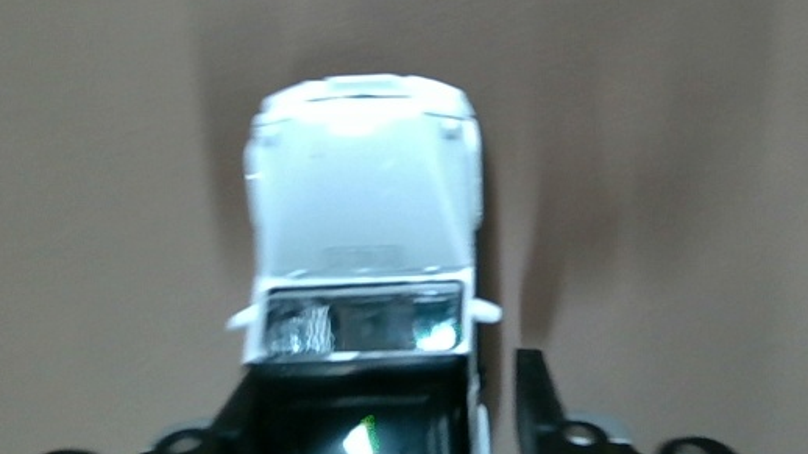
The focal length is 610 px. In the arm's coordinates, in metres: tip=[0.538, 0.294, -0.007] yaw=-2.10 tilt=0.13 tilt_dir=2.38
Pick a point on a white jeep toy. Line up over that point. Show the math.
White jeep toy: at (362, 194)
Where the gripper would land: (404, 371)
Error right in the image ≈ -0.004 m
Error up in the image ≈ 0.062 m
Image right, in the arm's axes = (cos(yaw), sin(yaw)) = (cos(-2.10), sin(-2.10)) = (-0.505, -0.863)
Image up, in the arm's axes = (-sin(yaw), cos(yaw)) = (0.863, -0.505)
Move = error right * image right + error up * image up = -0.004 * (-0.505, -0.863) + 0.062 * (0.863, -0.505) = (0.056, -0.028) m
New position = tip + move = (0.538, 0.294) + (0.056, -0.028) = (0.594, 0.266) m
Distance to move = sqrt(0.056^2 + (-0.028)^2) = 0.063 m
Lined up before moving (within 0.02 m)? 0.063 >= 0.02, so no
